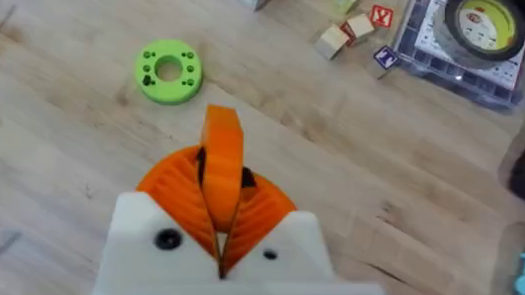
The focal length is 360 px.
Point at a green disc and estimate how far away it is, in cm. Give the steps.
Location: (167, 92)
Edges: (136, 72), (201, 72)
Size in pixels = 201 - 136 = 65 px
Actual size ≈ 8.5 cm
Depth = focal length * actual size / size in pixels = 360 * 8.5 / 65 = 47.1 cm
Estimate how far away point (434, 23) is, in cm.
50.0
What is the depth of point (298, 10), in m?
0.533
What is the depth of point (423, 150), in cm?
49.9
